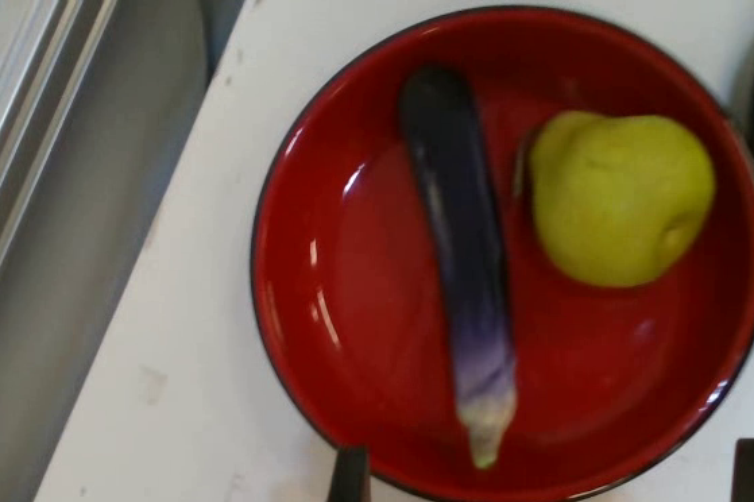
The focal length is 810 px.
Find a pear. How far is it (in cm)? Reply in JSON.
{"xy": [621, 196], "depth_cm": 33.9}
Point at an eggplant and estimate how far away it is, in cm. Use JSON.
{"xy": [461, 255], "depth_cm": 38.5}
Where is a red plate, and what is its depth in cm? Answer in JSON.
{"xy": [355, 309], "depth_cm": 43.0}
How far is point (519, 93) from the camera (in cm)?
42.6
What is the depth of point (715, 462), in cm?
38.4
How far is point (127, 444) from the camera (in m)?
0.450
